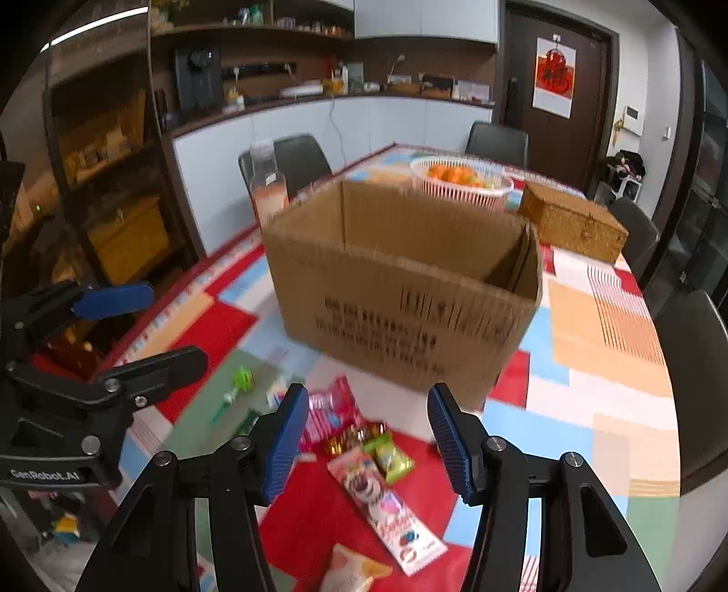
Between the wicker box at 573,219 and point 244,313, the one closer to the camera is point 244,313.
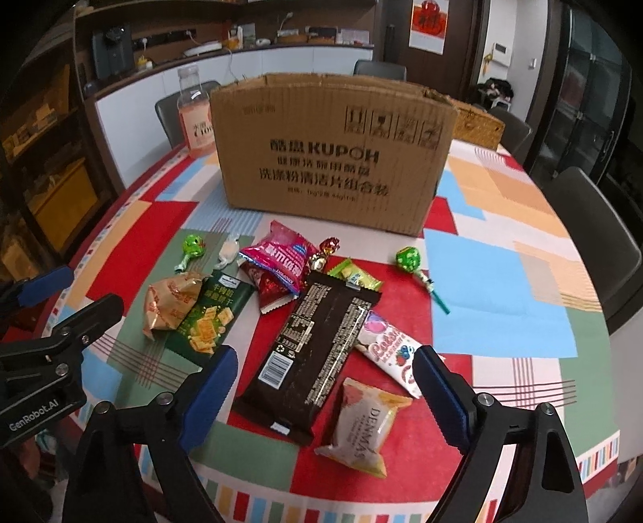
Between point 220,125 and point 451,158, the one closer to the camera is point 220,125.
